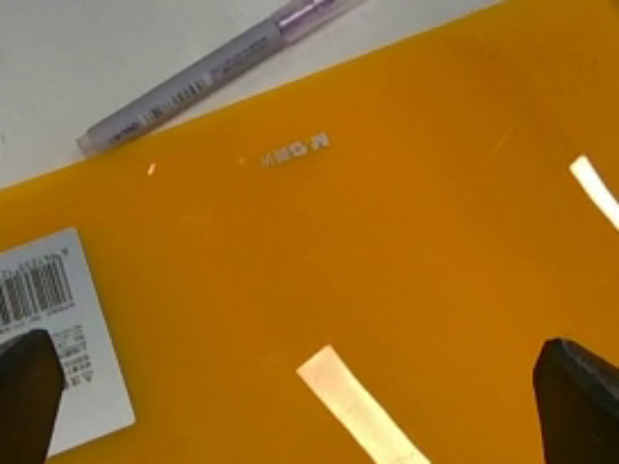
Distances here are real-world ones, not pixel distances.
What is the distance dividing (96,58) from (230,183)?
0.075 metres

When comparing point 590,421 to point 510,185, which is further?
point 510,185

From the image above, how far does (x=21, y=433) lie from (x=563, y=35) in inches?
9.42

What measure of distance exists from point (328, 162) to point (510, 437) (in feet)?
0.355

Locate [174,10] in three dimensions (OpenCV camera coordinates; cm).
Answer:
(-5.0, -8.2, 33.4)

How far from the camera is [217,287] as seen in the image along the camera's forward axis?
294mm

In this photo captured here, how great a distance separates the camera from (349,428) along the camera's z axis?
0.903 feet

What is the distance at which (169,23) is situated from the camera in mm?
333

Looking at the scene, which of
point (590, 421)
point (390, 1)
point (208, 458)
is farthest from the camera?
point (390, 1)

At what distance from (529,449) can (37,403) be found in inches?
6.78

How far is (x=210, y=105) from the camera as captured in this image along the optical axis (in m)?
0.321

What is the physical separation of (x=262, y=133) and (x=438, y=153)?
6.1 cm

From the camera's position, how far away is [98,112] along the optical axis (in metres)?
0.326

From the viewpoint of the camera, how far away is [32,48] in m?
0.337

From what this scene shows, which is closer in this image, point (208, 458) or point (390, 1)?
point (208, 458)

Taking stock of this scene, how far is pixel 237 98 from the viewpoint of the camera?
12.58 inches

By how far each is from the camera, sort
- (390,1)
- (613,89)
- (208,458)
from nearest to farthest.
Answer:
(208,458) < (613,89) < (390,1)

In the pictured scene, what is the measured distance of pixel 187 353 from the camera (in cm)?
28.8

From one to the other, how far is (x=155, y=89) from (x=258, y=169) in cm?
4.8

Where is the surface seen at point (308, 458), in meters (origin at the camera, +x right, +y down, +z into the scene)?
(0.000, 0.070, 0.274)

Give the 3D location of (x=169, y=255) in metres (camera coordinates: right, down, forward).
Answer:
(-0.047, 0.008, 0.299)

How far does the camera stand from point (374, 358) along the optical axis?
0.282 meters
